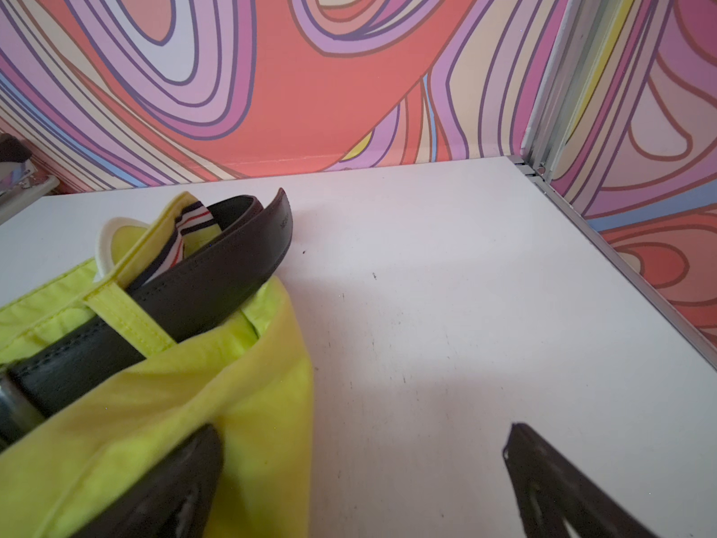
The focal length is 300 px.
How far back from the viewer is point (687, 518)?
0.477ft

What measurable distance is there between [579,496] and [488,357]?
14.9 centimetres

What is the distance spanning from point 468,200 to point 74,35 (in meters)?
0.458

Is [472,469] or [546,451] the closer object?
[546,451]

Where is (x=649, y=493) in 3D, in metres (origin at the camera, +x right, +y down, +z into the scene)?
(0.152, 0.109, 0.153)

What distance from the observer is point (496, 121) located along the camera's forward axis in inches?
16.02

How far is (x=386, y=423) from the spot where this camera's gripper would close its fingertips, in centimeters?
10.0

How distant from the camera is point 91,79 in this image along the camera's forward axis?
0.352m

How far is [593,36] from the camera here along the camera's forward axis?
0.326 meters

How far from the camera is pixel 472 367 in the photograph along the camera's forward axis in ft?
0.675

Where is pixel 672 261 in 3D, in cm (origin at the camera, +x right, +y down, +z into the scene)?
(28.5, -0.6, 26.3)

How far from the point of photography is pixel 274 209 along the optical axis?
0.203 metres

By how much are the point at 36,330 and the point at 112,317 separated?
30 millimetres

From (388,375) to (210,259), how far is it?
0.431 feet

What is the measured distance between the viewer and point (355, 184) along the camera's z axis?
37.9 centimetres

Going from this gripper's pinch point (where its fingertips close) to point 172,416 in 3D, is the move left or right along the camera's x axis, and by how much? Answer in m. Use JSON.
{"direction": "left", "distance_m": 0.055}

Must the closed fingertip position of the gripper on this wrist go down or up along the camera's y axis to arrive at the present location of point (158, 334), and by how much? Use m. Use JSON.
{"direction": "up", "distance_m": 0.021}

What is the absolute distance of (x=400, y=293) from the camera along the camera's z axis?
0.254 meters

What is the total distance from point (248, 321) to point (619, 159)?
1.274ft

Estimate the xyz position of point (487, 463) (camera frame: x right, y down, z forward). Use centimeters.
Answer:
(7.3, 10.3, 16.8)

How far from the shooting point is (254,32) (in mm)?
337

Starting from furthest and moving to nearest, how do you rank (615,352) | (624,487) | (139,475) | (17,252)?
(17,252)
(615,352)
(624,487)
(139,475)

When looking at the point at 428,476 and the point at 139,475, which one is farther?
the point at 428,476

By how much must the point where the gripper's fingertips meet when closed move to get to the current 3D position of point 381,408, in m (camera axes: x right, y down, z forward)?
(0.011, 0.033, 0.097)

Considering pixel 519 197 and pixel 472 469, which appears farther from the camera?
pixel 519 197

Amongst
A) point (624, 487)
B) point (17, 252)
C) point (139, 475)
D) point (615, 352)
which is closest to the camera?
point (139, 475)
